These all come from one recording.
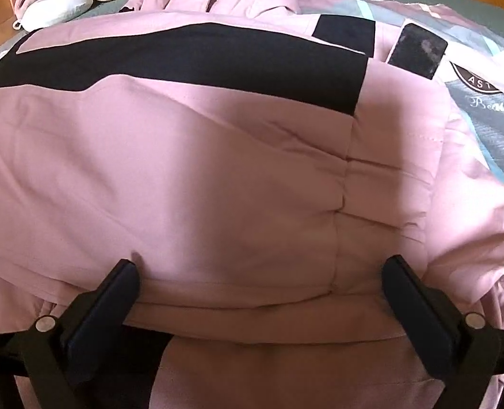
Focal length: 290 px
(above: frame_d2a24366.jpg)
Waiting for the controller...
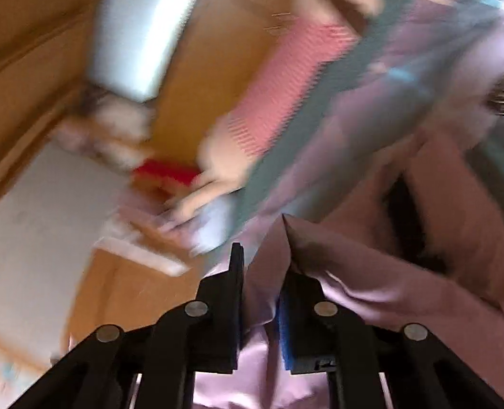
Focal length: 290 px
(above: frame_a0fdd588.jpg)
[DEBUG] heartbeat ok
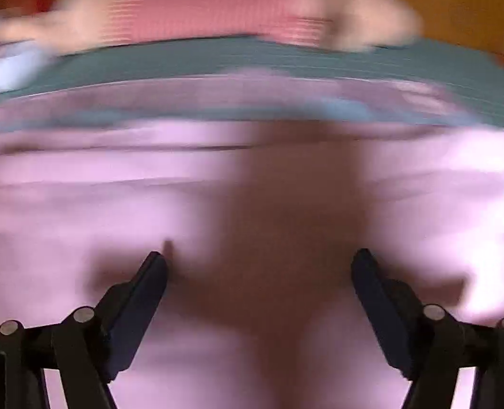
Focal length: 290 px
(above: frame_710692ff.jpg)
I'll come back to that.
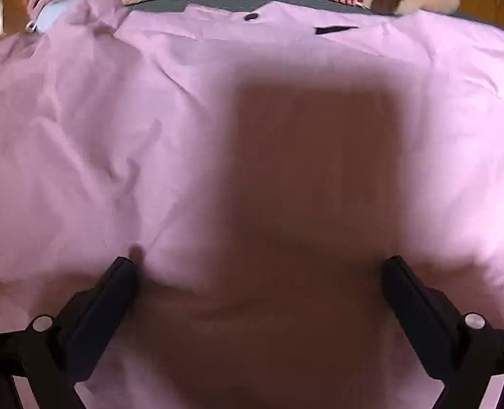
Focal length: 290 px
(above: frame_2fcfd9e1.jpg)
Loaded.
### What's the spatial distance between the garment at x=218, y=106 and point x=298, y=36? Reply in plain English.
Estimated: 0.078 m.

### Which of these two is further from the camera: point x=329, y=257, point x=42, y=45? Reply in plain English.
Point x=42, y=45, it's more distant.

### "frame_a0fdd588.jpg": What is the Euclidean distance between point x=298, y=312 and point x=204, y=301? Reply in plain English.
Approximately 0.027 m.

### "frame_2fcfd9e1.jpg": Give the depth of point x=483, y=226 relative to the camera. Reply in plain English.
Depth: 0.094 m.

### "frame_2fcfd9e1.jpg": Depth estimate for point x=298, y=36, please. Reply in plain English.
Close to 0.146 m.

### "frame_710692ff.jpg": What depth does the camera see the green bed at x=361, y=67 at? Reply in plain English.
Depth: 0.554 m.

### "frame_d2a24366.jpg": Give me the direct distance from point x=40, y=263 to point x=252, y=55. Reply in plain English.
They're about 0.134 m apart.

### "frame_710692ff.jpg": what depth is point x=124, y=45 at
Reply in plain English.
Roughly 0.689 m from the viewpoint.

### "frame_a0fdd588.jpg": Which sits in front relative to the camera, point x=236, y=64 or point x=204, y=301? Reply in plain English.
That would be point x=204, y=301.

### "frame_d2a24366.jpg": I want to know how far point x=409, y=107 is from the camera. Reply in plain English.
0.110 m.

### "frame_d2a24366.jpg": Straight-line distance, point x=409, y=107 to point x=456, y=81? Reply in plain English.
I'd say 0.202 m.

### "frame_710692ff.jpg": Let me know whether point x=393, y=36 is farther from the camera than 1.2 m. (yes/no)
No.

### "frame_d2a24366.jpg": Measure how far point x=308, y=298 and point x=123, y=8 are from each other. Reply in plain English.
My estimate is 0.391 m.

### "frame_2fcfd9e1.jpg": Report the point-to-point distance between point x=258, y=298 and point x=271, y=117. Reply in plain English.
Straight line: 0.067 m.

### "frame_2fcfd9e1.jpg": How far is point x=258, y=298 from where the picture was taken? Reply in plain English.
Point x=258, y=298 sits about 0.088 m away.

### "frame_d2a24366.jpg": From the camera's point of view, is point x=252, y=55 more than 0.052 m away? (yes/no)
Yes.

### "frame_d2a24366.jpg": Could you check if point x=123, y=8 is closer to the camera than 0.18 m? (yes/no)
No.

